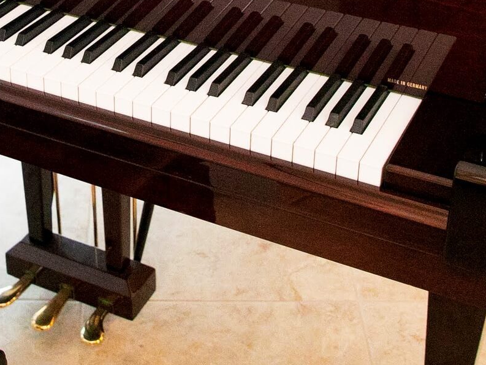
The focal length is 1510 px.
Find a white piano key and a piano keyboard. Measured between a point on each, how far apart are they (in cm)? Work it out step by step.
White piano key: pixel (387, 140), depth: about 170.6 cm
Piano keyboard: pixel (65, 30), depth: about 191.5 cm
Difference in the image plane: about 38.0 cm
Depth difference = 191.5 - 170.6 = 20.9 cm
Straight-line distance = sqrt(difference in the image plane^2 + depth difference^2) = sqrt(38.0^2 + 20.9^2) = 43.4 cm
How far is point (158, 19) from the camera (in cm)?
188.5
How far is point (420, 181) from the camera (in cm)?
165.5
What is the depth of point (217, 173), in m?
1.764
